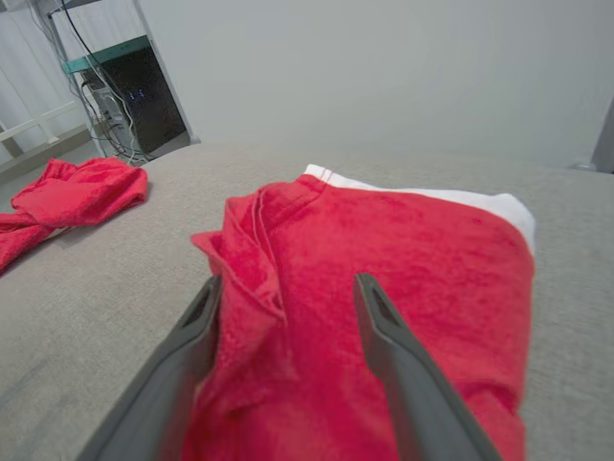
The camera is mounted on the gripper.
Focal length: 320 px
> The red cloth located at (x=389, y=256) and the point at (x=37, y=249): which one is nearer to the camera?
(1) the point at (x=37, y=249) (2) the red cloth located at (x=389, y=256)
(2)
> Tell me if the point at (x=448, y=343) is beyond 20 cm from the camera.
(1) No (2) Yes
(1)
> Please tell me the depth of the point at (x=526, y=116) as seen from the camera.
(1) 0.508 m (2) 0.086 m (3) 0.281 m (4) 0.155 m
(1)
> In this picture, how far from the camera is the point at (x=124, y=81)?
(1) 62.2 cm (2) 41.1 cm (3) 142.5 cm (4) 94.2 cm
(3)
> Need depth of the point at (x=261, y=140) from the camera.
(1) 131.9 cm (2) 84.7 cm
(2)
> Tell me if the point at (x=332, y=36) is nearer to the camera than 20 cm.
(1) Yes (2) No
(2)
